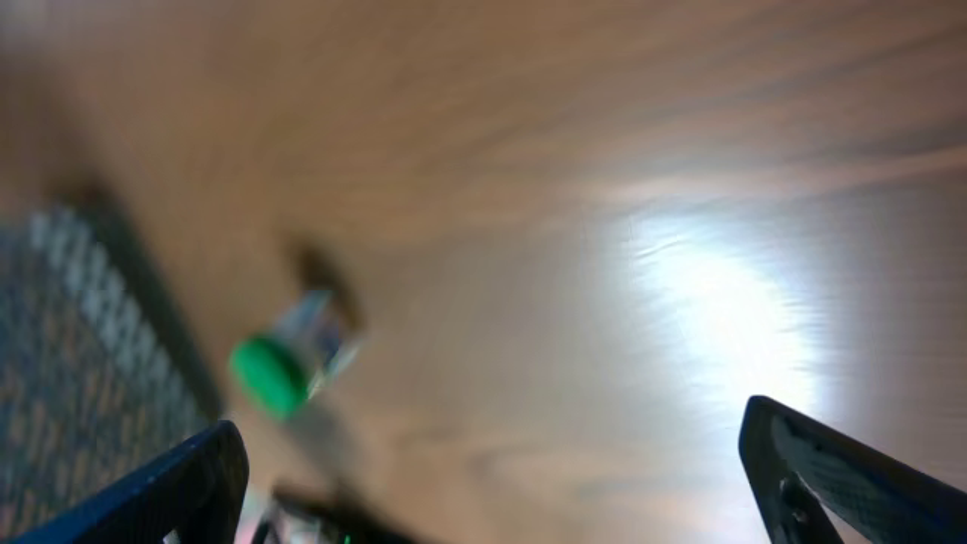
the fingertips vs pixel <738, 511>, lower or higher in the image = higher
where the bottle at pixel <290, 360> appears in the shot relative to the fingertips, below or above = above
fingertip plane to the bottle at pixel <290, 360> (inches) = 9.1
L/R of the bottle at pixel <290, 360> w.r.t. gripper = left
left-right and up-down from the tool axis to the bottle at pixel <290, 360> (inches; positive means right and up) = -5.6, -5.6
